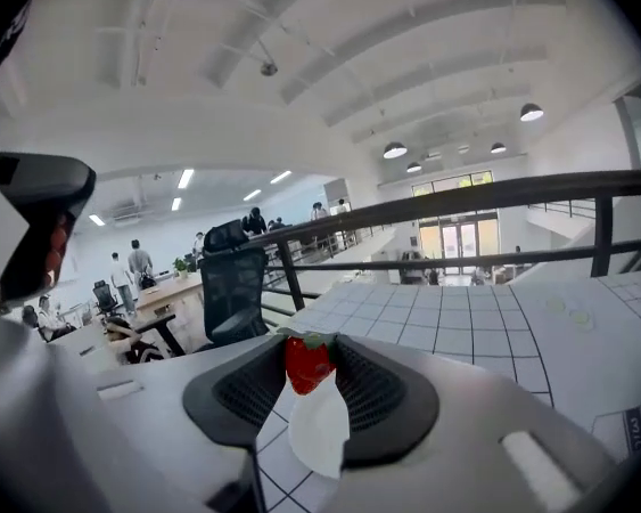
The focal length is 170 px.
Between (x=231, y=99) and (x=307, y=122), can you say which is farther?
(x=307, y=122)

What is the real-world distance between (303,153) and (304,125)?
31.21 inches

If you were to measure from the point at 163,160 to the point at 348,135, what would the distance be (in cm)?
492.5

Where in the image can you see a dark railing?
[493, 198]

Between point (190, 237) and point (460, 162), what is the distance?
10.01m

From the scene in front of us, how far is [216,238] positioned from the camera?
39.98 inches

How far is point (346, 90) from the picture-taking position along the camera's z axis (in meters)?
2.72

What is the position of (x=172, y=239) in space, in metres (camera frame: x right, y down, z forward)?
(-5.425, -0.556, 5.063)

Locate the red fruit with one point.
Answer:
[309, 365]

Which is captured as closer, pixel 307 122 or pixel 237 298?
pixel 237 298

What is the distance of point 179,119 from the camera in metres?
1.44

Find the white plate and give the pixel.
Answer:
(321, 431)

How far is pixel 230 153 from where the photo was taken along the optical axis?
2.08m

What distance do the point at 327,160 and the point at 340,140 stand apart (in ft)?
4.13

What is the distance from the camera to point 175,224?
16.866ft

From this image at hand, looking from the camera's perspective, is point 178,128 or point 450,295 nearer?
point 450,295

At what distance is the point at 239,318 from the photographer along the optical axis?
0.58 meters

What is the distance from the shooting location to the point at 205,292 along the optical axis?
99.6 cm

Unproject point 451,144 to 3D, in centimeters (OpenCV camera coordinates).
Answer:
(425.8, -352.3, 416.2)

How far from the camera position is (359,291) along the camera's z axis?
560mm
